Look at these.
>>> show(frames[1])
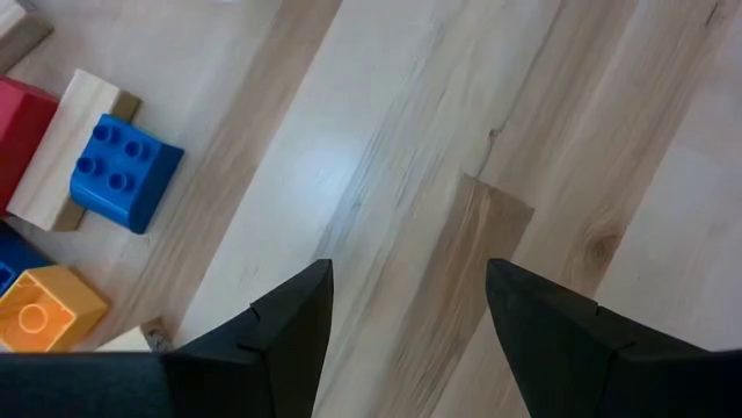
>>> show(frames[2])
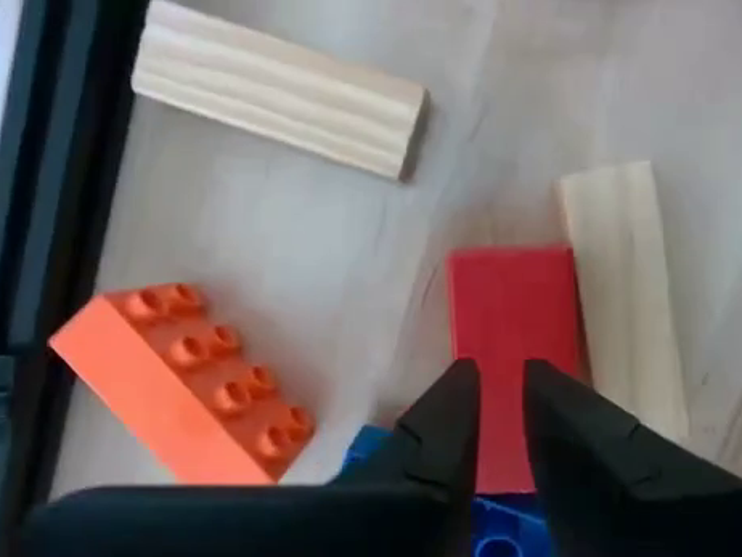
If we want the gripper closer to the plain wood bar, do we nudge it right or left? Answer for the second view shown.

right

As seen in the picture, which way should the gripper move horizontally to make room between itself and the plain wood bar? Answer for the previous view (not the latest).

right

